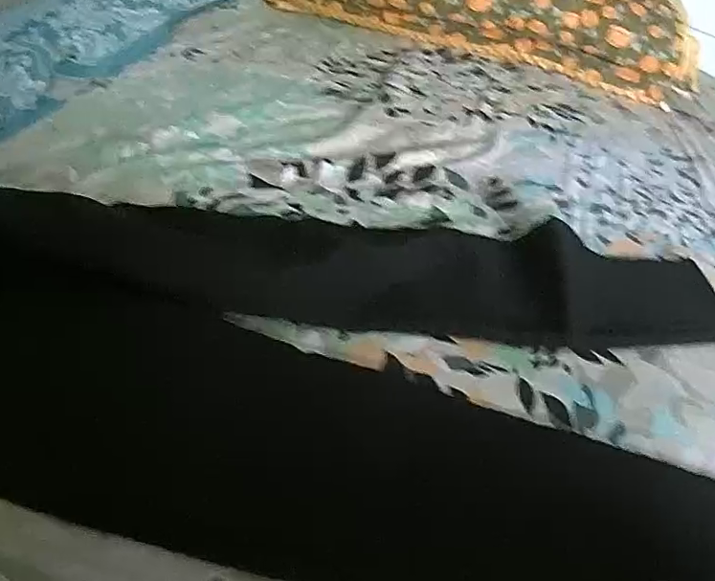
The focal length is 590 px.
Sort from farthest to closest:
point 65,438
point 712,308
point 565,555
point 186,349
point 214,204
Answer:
1. point 214,204
2. point 712,308
3. point 186,349
4. point 65,438
5. point 565,555

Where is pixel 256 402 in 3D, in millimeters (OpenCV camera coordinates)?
(-71, 78, 405)

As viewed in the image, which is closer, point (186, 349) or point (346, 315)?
point (186, 349)

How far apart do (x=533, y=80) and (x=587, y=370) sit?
820mm

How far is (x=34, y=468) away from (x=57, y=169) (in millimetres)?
504

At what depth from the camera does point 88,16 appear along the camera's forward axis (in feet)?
3.499

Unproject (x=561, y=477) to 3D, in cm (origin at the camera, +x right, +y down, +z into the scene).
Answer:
(14.1, 12.4, 37.2)

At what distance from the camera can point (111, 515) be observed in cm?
32.4

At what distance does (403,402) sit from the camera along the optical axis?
41.9 cm

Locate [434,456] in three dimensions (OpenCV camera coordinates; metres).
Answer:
(0.052, 0.110, 0.380)

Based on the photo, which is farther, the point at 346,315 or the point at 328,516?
the point at 346,315

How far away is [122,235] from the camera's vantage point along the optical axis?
1.711ft

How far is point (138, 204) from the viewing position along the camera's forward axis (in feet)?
2.141

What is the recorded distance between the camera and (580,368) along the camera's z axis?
478 millimetres

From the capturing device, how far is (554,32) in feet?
3.665

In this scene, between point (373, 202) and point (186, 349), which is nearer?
point (186, 349)

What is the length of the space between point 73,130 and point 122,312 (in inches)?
19.60

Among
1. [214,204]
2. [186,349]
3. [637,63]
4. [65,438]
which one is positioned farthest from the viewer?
[637,63]

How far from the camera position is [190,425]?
1.255ft

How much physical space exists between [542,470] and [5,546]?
1.220 ft

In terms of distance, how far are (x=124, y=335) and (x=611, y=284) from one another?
18.16 inches

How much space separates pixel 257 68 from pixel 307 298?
0.705 meters

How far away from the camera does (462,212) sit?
2.206 feet
